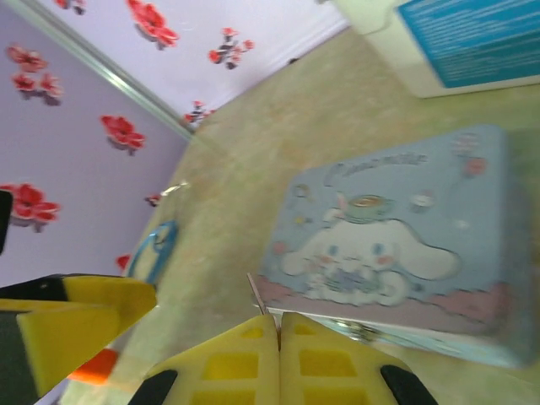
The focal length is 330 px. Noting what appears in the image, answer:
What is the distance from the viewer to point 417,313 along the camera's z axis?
0.554 ft

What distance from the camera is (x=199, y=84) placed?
2.668 feet

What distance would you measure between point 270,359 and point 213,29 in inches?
28.66

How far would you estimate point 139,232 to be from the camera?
32.50 inches

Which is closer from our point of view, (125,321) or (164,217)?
(125,321)

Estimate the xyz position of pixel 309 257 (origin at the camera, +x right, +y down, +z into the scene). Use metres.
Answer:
(0.027, 0.040, 0.244)

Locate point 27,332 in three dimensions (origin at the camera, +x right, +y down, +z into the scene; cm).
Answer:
(-9.9, 5.2, 13.2)

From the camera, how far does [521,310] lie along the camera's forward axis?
17.0 cm

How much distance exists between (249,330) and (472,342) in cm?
13.0

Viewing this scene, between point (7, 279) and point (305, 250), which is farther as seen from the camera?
point (7, 279)

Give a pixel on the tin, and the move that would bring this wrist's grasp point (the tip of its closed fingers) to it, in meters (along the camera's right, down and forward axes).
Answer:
(396, 245), offset (0.074, -0.011, 0.105)

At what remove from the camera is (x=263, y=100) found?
671 mm

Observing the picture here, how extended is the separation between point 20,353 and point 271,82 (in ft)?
2.161

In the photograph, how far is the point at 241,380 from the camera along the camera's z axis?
6.1 centimetres

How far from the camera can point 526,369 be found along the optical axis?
18.6 centimetres

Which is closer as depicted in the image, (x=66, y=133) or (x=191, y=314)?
(x=191, y=314)

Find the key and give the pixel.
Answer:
(256, 291)

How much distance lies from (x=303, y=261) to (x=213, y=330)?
209 millimetres

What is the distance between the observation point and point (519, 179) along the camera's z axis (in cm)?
24.2
